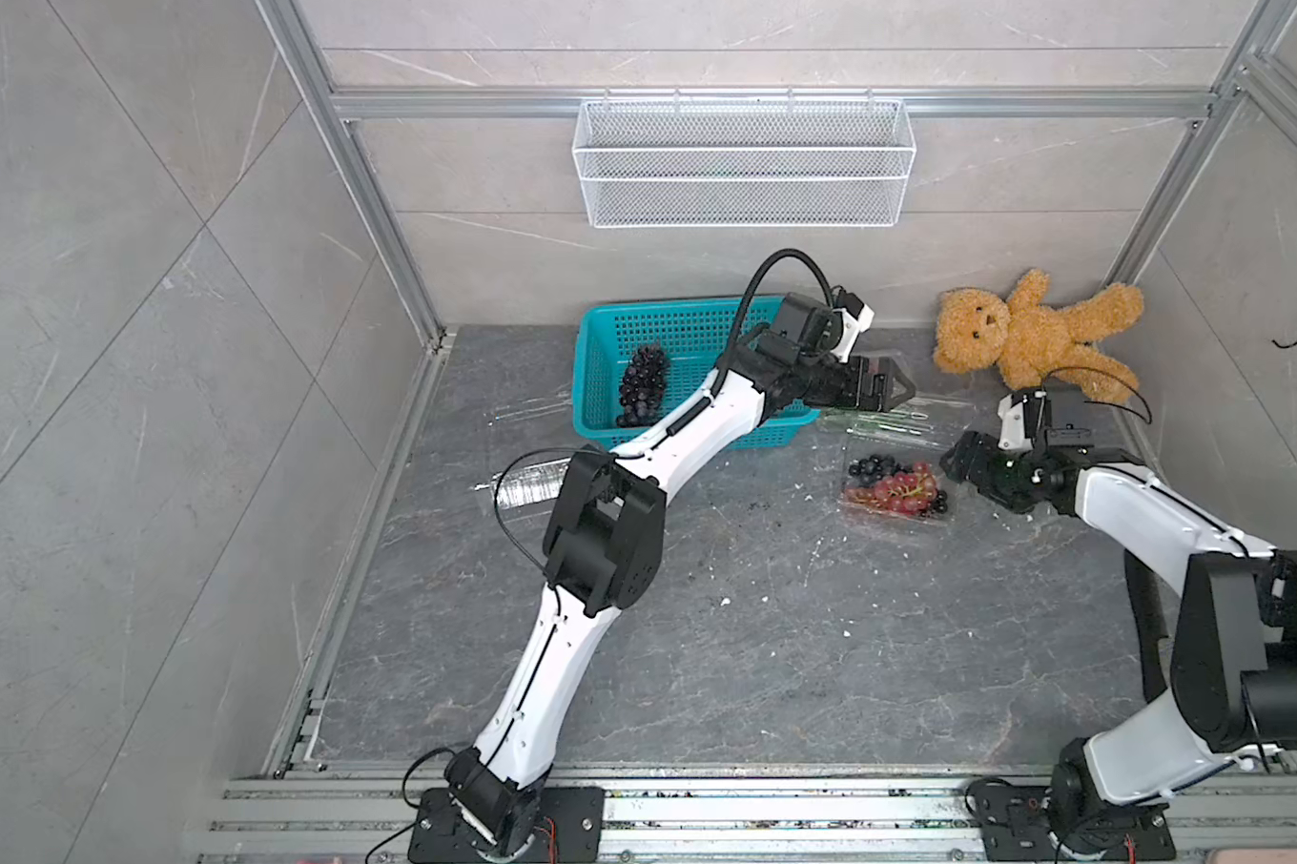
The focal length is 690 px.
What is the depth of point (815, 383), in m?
0.83
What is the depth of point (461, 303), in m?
1.22
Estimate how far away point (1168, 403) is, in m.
1.10
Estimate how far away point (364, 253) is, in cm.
106.2
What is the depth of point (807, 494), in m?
1.02
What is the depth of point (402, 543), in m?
0.98
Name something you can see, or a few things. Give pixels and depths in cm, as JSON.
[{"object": "white wire mesh shelf", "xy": [637, 173], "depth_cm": 90.0}]
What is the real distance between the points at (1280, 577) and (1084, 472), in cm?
18.1
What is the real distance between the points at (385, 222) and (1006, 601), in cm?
105.2
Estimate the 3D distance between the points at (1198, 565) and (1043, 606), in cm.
47.6
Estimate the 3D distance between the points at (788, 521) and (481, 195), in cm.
67.4
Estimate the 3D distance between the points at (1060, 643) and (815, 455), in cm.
40.7
